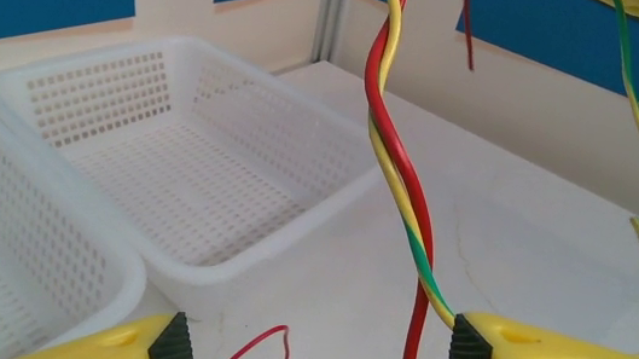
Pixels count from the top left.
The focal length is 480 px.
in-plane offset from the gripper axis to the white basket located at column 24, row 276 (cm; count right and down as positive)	-23.8, 18.1
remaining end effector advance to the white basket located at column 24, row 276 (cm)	23.6
